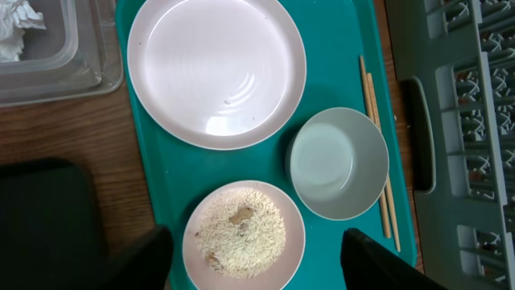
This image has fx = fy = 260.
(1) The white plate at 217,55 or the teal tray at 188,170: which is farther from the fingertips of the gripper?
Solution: white plate
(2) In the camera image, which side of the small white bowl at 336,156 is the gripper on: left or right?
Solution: left
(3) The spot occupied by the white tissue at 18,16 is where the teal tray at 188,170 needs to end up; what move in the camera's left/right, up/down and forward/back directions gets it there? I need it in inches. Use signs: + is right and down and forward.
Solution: [-4.8, -5.2, -2.6]
